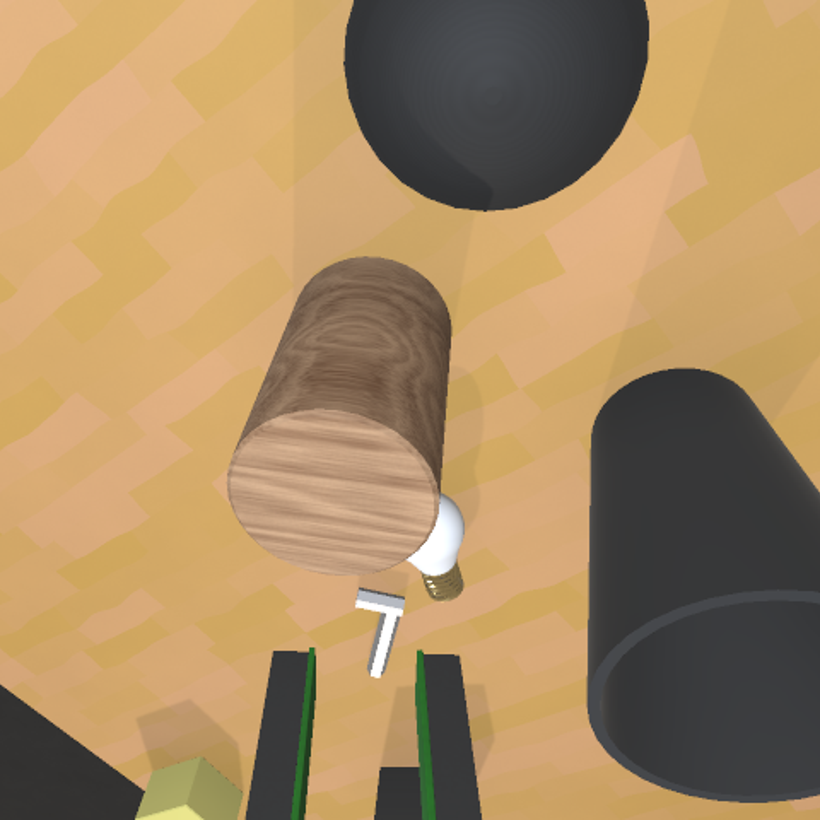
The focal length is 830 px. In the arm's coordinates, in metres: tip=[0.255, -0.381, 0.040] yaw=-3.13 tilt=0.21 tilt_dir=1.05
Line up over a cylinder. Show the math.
Cylinder: at (349, 422)
Where the gripper would land: (392, 487)
Error right in the picture ≈ -0.011 m
Error up in the picture ≈ 0.017 m
Picture right, in the arm's axes = (cos(yaw), sin(yaw)) = (cos(-3.13), sin(-3.13)) = (-1.000, -0.012)
Picture up, in the arm's axes = (-sin(yaw), cos(yaw)) = (0.012, -1.000)
Move = error right * picture right + error up * picture up = -0.011 * (-1.000, -0.012) + 0.017 * (0.012, -1.000) = (0.011, -0.017) m
Target = tip + move = (0.255, -0.381) + (0.011, -0.017) = (0.266, -0.398) m
Distance to move = sqrt(0.011^2 + (-0.017)^2) = 0.02025 m
Already lined up (within 0.02 m)? 0.02025 >= 0.02, so no
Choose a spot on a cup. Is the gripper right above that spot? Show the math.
Cup: at (750, 667)
Where the gripper would land: (392, 487)
Error right in the picture ≈ 0.098 m
Error up in the picture ≈ -0.065 m
Picture right, in the arm's axes = (cos(yaw), sin(yaw)) = (cos(-3.13), sin(-3.13)) = (-1.000, -0.012)
Picture up, in the arm's axes = (-sin(yaw), cos(yaw)) = (0.012, -1.000)
Move = error right * picture right + error up * picture up = 0.098 * (-1.000, -0.012) + (-0.065) * (0.012, -1.000) = (-0.099, 0.064) m
Target = tip + move = (0.255, -0.381) + (-0.099, 0.064) = (0.156, -0.317) m
Distance to move = sqrt((-0.099)^2 + 0.064^2) = 0.118 m
Lined up (within 0.02 m)? 0.118 >= 0.02, so no
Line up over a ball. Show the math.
Ball: at (494, 91)
Where the gripper would land: (392, 487)
Error right in the picture ≈ 0.015 m
Error up in the picture ≈ 0.083 m
Picture right, in the arm's axes = (cos(yaw), sin(yaw)) = (cos(-3.13), sin(-3.13)) = (-1.000, -0.012)
Picture up, in the arm's axes = (-sin(yaw), cos(yaw)) = (0.012, -1.000)
Move = error right * picture right + error up * picture up = 0.015 * (-1.000, -0.012) + 0.083 * (0.012, -1.000) = (-0.014, -0.083) m
Target = tip + move = (0.255, -0.381) + (-0.014, -0.083) = (0.241, -0.464) m
Distance to move = sqrt((-0.014)^2 + (-0.083)^2) = 0.084 m
Already lined up (within 0.02 m)? 0.084 >= 0.02, so no
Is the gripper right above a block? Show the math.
Block: at (190, 793)
Where the gripper would land: (392, 487)
Error right in the picture ≈ -0.095 m
Error up in the picture ≈ -0.250 m
Picture right, in the arm's axes = (cos(yaw), sin(yaw)) = (cos(-3.13), sin(-3.13)) = (-1.000, -0.012)
Picture up, in the arm's axes = (-sin(yaw), cos(yaw)) = (0.012, -1.000)
Move = error right * picture right + error up * picture up = -0.095 * (-1.000, -0.012) + (-0.250) * (0.012, -1.000) = (0.092, 0.251) m
Target = tip + move = (0.255, -0.381) + (0.092, 0.251) = (0.347, -0.130) m
Distance to move = sqrt(0.092^2 + 0.251^2) = 0.267 m
Lined up (within 0.02 m)? 0.267 >= 0.02, so no
